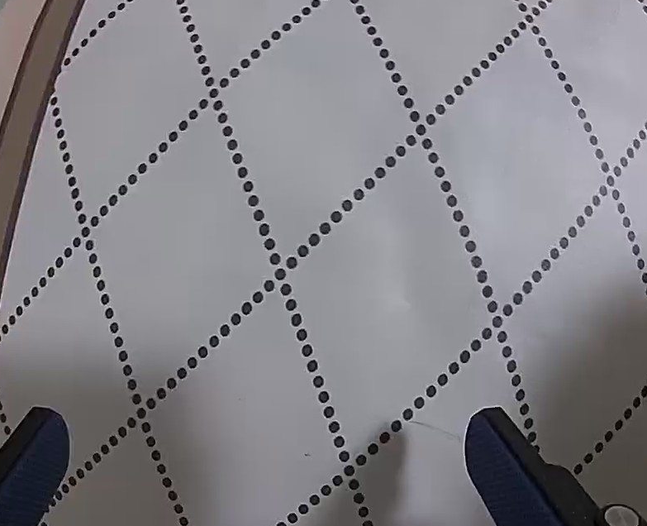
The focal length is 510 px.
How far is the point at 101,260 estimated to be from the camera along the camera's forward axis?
0.156 metres

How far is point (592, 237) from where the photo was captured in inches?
5.87

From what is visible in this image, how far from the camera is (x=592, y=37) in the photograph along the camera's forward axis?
0.155 metres

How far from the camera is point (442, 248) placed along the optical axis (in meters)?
0.151

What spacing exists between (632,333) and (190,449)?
0.149m

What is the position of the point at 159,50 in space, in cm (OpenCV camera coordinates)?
(-5.7, -7.6, 16.2)

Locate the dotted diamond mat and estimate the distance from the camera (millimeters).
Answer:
(343, 167), 155 millimeters

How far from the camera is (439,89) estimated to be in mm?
156

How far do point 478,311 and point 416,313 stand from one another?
0.019 meters

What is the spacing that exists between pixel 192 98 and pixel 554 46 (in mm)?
128

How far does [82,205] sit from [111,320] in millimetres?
41

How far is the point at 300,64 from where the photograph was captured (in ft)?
0.520

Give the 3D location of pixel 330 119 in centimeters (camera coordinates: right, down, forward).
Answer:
(0.3, -4.5, 15.6)

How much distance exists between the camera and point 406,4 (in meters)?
0.159

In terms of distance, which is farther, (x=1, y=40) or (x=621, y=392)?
(x=1, y=40)

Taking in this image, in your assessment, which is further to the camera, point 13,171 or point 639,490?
point 13,171

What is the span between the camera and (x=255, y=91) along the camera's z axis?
0.158 meters
